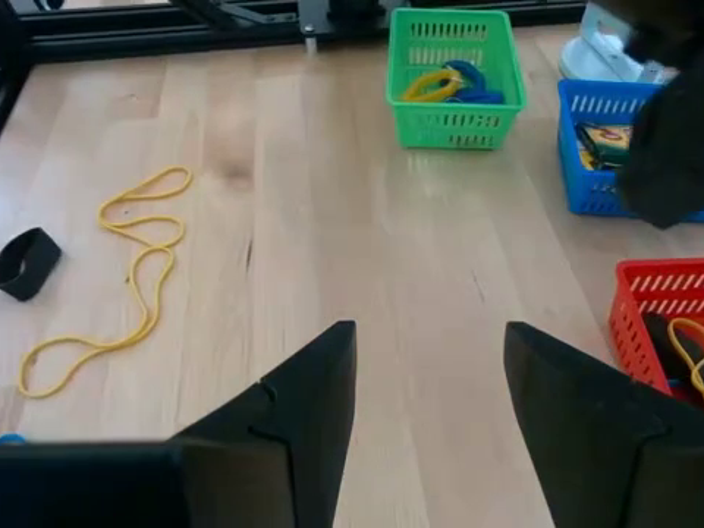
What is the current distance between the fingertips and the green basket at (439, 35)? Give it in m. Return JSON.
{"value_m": 0.447}
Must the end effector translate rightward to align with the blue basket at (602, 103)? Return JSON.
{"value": true}
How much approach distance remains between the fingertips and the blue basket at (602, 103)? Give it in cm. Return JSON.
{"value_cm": 33.5}
